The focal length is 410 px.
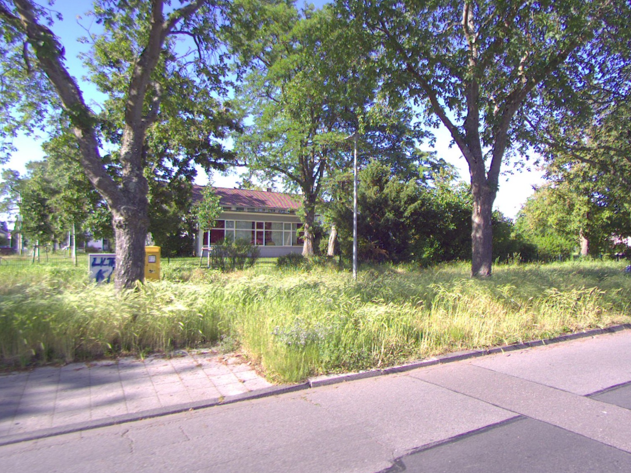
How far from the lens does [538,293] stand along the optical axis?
317 inches

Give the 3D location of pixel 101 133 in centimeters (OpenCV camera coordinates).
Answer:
(-737, -343, 1444)

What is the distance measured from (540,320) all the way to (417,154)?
29398 millimetres

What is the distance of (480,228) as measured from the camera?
34.6 ft

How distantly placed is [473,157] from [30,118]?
10119 millimetres

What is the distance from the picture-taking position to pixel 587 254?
31.2 m

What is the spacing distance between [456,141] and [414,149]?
2305cm

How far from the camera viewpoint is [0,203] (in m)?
65.3

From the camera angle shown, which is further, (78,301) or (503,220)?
(503,220)

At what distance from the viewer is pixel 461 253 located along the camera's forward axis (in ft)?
75.4

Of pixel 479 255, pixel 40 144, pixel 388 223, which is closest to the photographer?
pixel 479 255

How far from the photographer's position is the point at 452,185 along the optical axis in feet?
79.0

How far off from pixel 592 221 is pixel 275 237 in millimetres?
27400

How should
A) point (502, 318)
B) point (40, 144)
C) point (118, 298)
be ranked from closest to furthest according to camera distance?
1. point (118, 298)
2. point (502, 318)
3. point (40, 144)

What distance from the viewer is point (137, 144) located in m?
6.93

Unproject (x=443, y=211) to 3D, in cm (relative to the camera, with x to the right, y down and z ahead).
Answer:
(697, -129, 2232)

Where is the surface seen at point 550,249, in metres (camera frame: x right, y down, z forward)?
(16.11, 0.84, 27.94)

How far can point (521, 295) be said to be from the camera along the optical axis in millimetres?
8246

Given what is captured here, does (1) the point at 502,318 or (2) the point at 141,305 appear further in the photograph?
(1) the point at 502,318

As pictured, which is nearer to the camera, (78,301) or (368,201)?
(78,301)

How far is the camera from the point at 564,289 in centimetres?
842

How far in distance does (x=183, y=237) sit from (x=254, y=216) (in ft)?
23.8

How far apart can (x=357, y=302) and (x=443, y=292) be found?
1891mm
